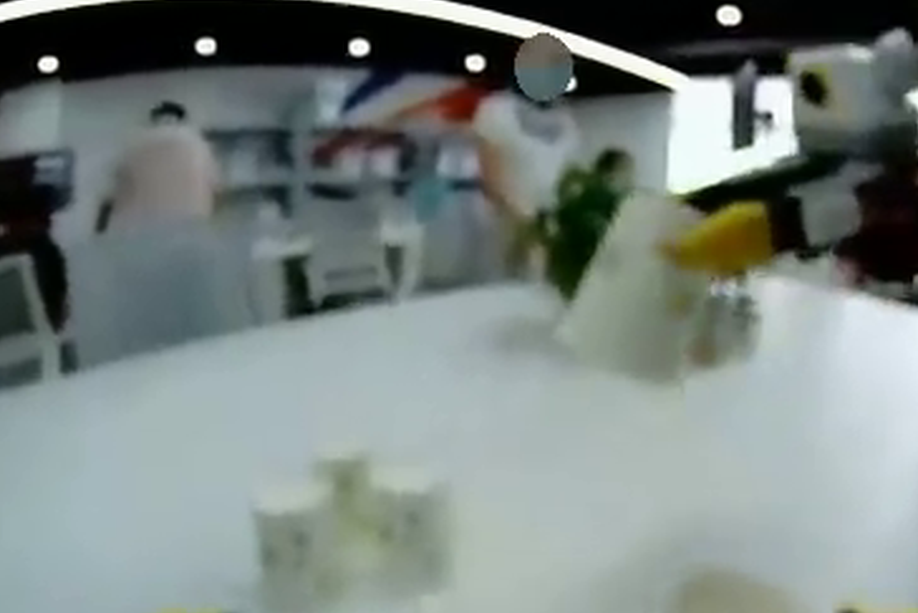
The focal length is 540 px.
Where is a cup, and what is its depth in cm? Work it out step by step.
Position in the image: (629, 324)
Edges: (610, 370), (688, 206)
Size in the image = √((688 − 610)² + (370 − 206)²) = 182 px
Actual size ≈ 8.7 cm
Distance from the camera = focal length × actual size ÷ size in the image = 540 × 8.7 ÷ 182 = 25.8 cm
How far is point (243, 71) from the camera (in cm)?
392.1
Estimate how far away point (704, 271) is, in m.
0.24
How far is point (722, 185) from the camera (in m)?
0.30
